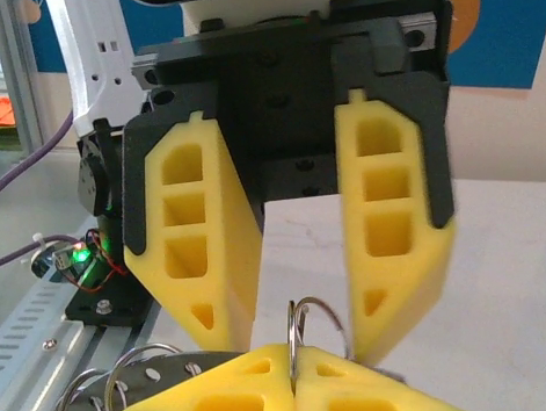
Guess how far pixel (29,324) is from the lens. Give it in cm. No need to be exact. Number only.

39

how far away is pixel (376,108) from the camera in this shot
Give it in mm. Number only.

111

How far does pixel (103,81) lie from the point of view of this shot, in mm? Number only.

383

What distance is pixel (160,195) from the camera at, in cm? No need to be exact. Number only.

11

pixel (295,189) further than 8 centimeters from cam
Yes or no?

Yes

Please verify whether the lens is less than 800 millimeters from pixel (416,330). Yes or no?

Yes

